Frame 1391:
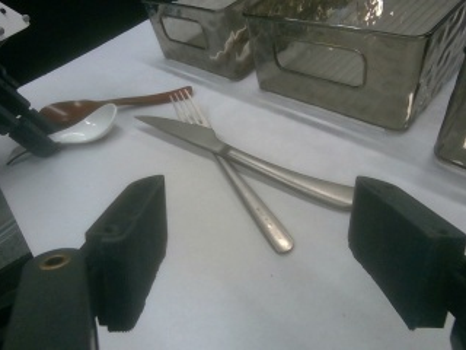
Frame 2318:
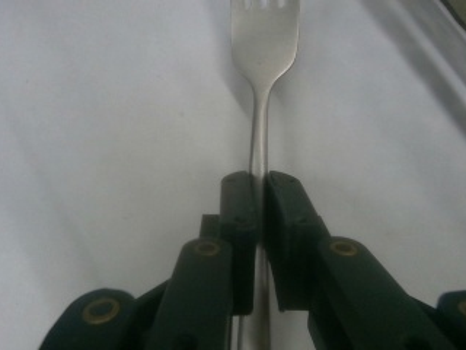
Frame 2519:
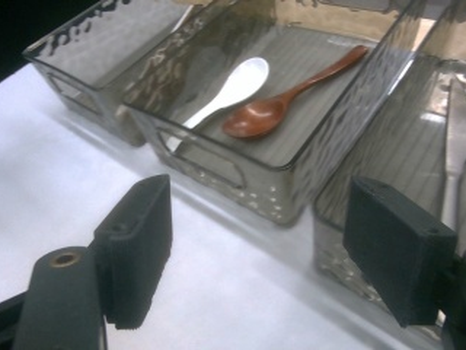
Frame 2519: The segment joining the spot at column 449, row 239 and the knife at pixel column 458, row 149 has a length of 230 millimeters.
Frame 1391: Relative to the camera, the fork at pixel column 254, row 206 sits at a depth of 222 millimeters.
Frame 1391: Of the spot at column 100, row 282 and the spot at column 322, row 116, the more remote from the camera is the spot at column 322, row 116.
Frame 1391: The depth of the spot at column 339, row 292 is 173 millimeters.
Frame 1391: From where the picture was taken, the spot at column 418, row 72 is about 206 millimeters away.
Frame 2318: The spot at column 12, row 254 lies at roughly 132 millimeters from the camera.
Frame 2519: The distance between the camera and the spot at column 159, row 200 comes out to 85 millimeters.
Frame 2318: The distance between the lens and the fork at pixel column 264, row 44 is 94 millimeters.
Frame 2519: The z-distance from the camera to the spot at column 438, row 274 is 69 millimeters.
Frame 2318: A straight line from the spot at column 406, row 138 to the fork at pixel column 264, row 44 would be 67 millimeters long.
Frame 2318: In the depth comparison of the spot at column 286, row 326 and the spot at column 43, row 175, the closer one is the spot at column 286, row 326.
